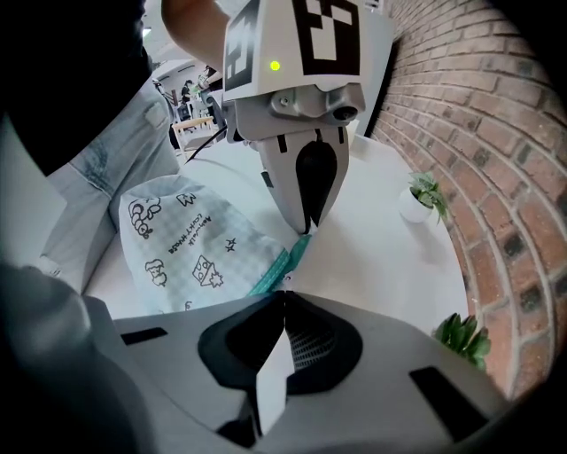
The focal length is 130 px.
Q: Is the point at column 246, row 108 out past 4 centimeters from the camera? Answer yes or no.
A: Yes.
Q: Is the point at column 322, row 315 out past 3 centimeters from the camera? Answer yes or no.
A: Yes.
Q: Is the point at column 331, row 298 out past 20 centimeters from the camera? Answer yes or no.
A: No.
Q: Is the point at column 210, row 168 out past 10 centimeters from the camera? Answer yes or no.
A: Yes.
Q: Is the point at column 271, row 216 out past 40 centimeters from the camera? Answer yes or no.
A: No.
Q: Is the point at column 285, row 259 out past 6 centimeters from the camera? Answer yes or no.
A: Yes.
Q: Is the gap between the camera and the point at column 211, row 298 smaller than 20 centimeters? Answer yes or no.
A: Yes.
